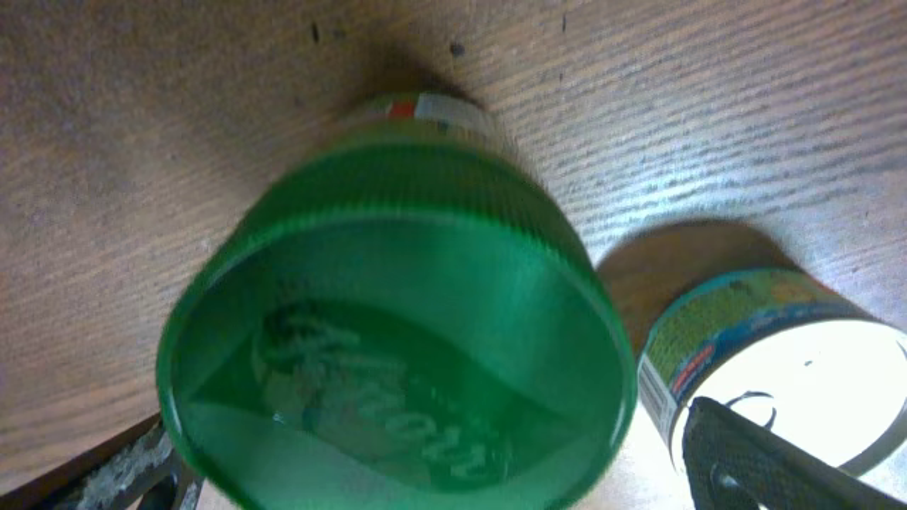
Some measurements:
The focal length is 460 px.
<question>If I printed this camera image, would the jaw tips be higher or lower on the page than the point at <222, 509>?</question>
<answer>higher</answer>
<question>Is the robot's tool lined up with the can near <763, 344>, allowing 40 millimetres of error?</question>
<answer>nope</answer>
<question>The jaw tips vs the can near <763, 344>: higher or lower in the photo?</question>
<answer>lower</answer>
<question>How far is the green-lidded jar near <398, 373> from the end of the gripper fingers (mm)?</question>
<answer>about 39 millimetres</answer>
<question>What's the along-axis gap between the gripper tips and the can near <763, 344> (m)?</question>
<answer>about 0.032 metres</answer>
